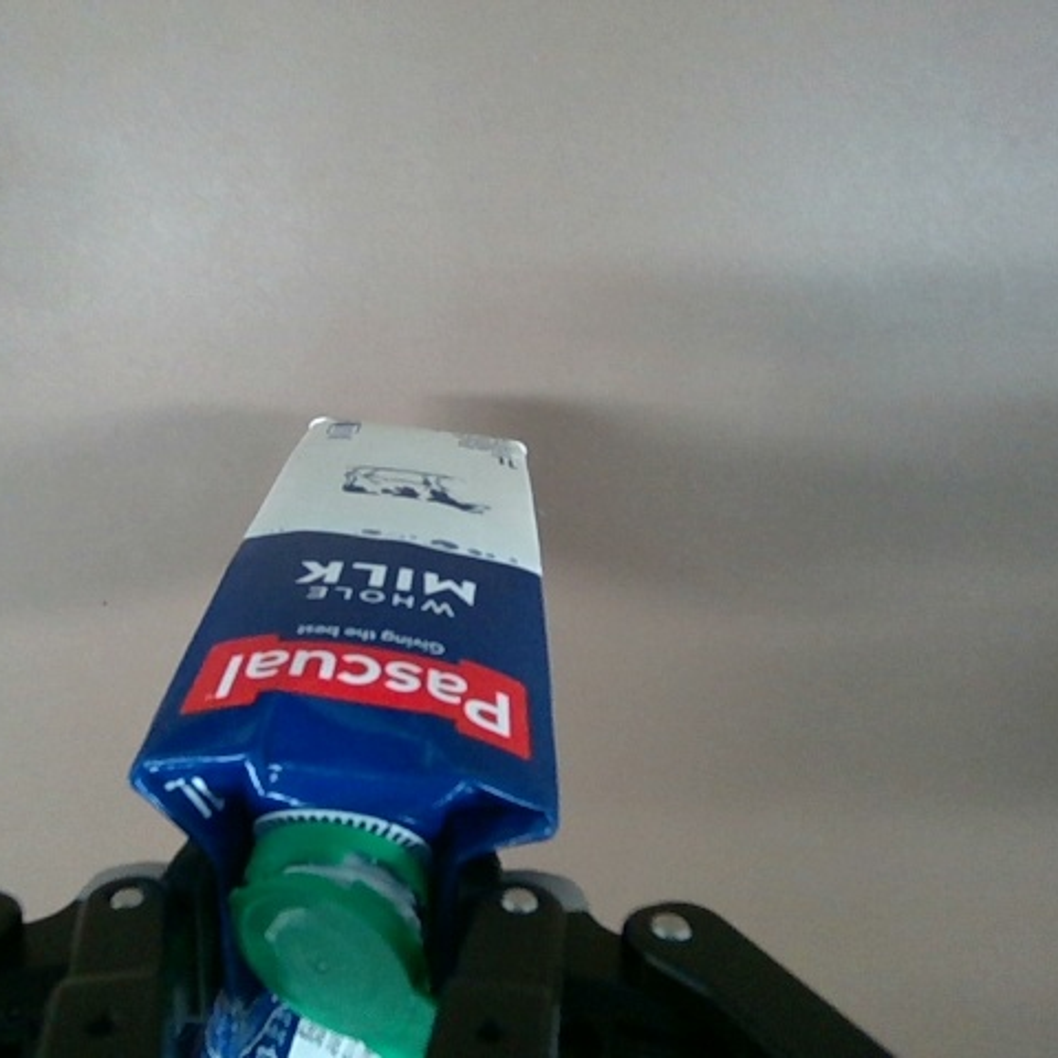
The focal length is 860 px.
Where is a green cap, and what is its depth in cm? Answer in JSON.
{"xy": [331, 946], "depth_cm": 11.5}
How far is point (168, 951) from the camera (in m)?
0.102
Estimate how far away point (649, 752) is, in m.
0.476
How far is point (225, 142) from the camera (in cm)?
39.0
